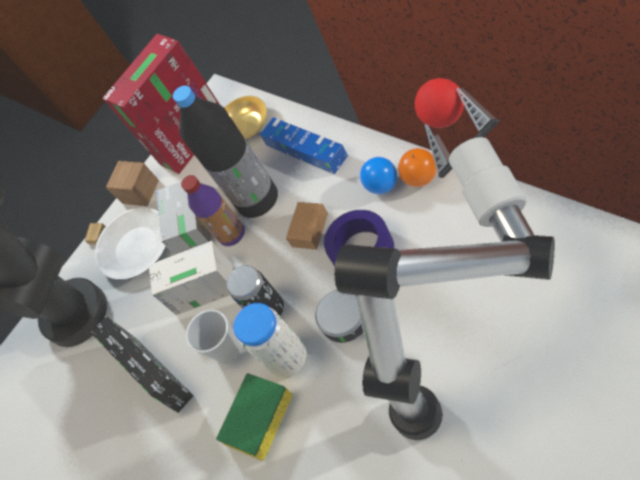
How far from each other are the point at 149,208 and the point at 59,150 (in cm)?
145.1

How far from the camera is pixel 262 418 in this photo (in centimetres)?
115.4

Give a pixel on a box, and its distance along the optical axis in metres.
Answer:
[304,145], 1.401 metres

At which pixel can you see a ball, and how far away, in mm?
(378,175), 1286 mm

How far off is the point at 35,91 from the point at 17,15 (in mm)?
305

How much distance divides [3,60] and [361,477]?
2047mm

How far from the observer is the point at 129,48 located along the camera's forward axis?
2914mm

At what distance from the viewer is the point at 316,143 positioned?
4.573ft

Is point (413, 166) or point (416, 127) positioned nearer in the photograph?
point (413, 166)

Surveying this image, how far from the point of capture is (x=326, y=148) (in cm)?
138.0

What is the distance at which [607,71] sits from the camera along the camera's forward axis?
1.413 m

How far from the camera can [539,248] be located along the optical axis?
0.970 metres

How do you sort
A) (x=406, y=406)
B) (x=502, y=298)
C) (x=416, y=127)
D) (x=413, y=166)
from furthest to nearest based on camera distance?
(x=416, y=127) > (x=413, y=166) > (x=502, y=298) > (x=406, y=406)

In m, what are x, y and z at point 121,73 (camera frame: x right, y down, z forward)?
(-0.749, -0.628, 2.811)

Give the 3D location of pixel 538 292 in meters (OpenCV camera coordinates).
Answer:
(0.339, 0.081, 1.156)

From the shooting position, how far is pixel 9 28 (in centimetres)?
239.3

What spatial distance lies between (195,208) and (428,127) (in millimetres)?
426

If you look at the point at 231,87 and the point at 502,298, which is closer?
the point at 502,298

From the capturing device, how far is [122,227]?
4.858 ft
